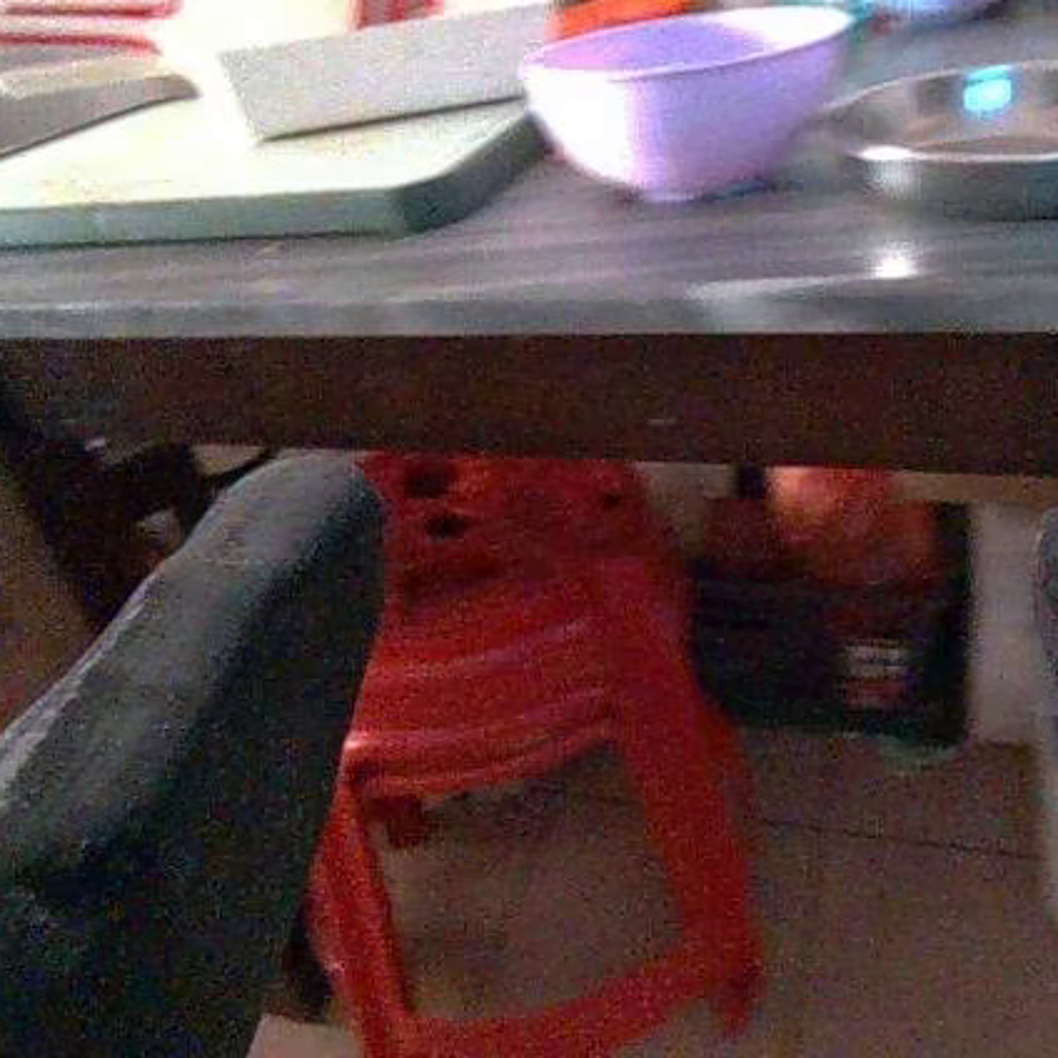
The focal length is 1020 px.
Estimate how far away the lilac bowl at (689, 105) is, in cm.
42.7
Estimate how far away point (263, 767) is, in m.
0.071
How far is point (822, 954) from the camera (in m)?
0.899
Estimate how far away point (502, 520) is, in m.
0.736
